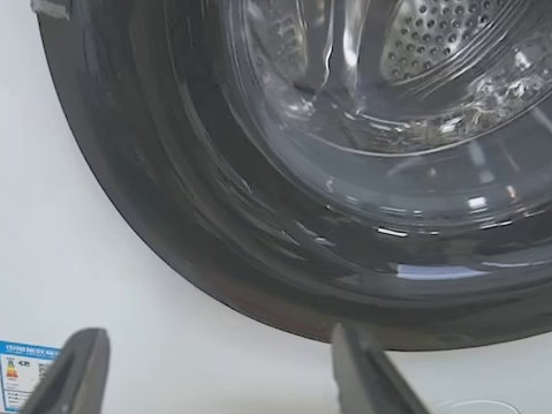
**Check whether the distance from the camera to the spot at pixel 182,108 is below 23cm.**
Nope

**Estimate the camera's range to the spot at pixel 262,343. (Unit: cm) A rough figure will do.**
Approximately 53cm

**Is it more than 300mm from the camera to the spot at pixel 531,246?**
Yep

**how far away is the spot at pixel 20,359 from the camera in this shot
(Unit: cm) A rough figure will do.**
Approximately 52cm

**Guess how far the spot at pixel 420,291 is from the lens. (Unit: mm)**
Approximately 462mm

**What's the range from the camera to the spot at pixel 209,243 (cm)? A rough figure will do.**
Approximately 43cm

